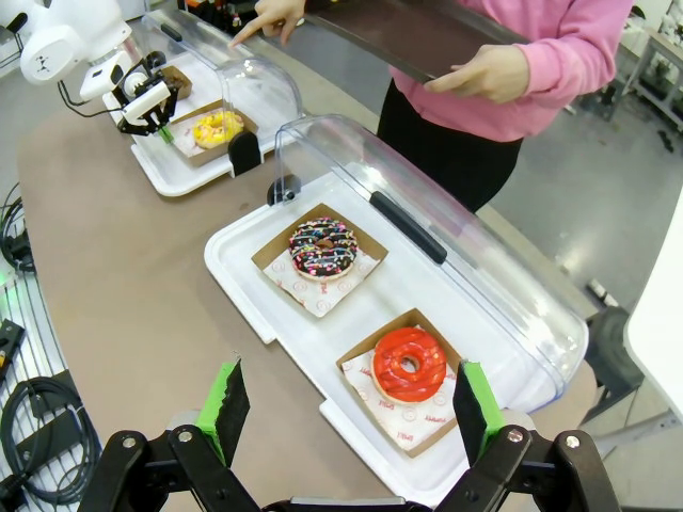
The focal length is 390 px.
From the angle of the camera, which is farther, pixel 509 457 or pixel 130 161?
pixel 130 161

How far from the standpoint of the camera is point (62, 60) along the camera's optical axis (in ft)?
1.318

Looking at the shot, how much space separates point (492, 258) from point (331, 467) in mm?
291

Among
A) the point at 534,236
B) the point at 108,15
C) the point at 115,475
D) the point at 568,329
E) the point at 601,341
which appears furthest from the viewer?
the point at 534,236

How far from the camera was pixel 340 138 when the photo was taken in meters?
0.435

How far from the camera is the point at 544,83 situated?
404 mm

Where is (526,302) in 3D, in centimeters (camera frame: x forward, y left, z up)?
(32.3, -16.8, -3.5)

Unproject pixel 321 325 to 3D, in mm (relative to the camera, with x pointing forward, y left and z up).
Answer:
(494, 26, -79)

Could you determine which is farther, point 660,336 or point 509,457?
point 660,336

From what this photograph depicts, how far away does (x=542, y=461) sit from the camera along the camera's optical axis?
0.268ft

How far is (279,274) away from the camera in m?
0.527

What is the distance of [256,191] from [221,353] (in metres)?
0.277

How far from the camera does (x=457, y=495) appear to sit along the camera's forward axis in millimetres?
68

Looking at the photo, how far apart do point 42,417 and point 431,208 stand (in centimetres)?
70.1

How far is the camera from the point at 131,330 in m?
0.469

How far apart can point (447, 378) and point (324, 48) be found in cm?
275.3

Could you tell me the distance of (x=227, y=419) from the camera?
0.357ft

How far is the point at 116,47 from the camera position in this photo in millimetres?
456

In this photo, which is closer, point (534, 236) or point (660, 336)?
point (660, 336)

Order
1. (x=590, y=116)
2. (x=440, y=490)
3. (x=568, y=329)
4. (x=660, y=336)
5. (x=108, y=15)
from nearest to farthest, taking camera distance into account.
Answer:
1. (x=568, y=329)
2. (x=440, y=490)
3. (x=108, y=15)
4. (x=660, y=336)
5. (x=590, y=116)

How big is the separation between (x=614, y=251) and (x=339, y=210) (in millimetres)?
2012

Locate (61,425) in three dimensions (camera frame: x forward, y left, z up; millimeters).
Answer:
(489, 475, -272)

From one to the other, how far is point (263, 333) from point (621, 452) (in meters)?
1.646
